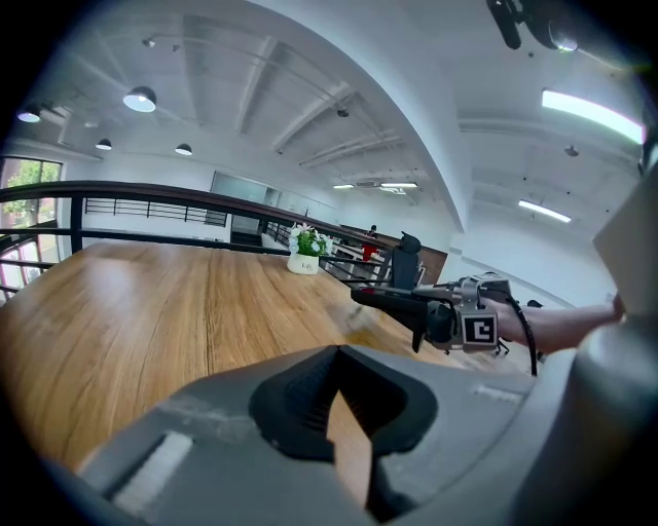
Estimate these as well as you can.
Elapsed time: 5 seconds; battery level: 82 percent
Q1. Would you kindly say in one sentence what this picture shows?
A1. It shows a fisheye view over a gripper towards a wooden table with a potted plant, in a large white room with a railing.

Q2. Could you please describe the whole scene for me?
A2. A wrist or hand-held camera looks past a grey gripper with black jaws onto a wooden tabletop beside a dark railing. A white pot of white flowers with green leaves stands on the table, and an arm with a second gripper device reaches in from the right. Behind is a bright, white-walled indoor space with ceiling lights and windows on the left.

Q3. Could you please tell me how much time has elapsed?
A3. The elapsed time is 5 seconds.

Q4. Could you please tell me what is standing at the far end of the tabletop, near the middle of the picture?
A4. It is a white pot holding white flowers and green leaves.

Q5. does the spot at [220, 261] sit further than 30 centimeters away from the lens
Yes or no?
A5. Yes.

